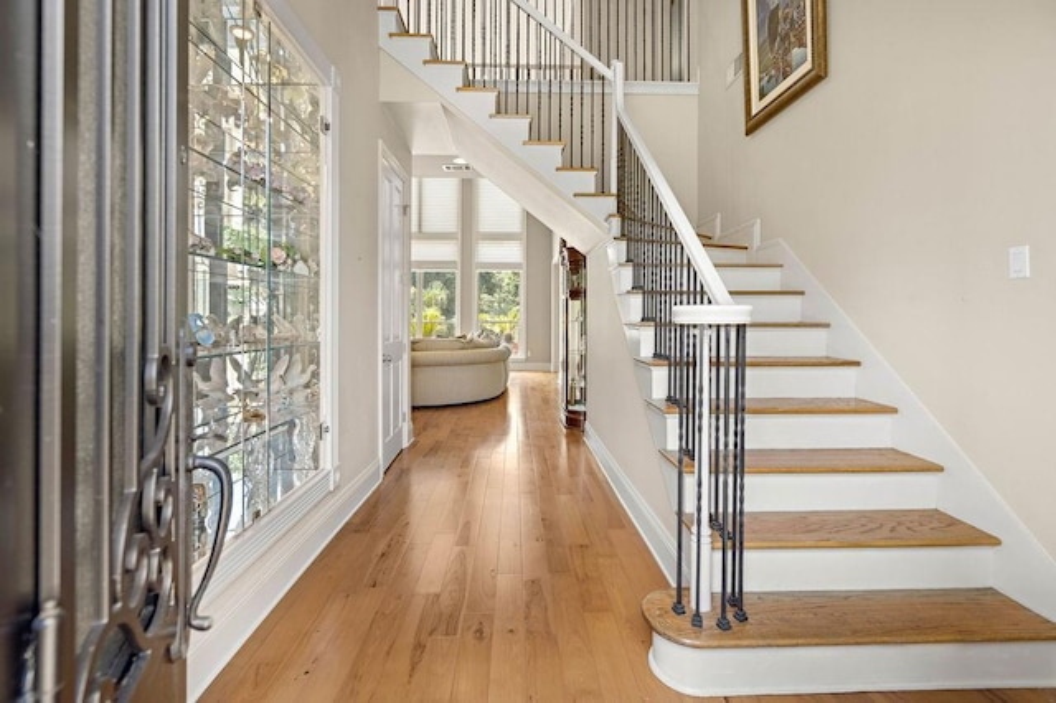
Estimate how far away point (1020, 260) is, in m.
1.73
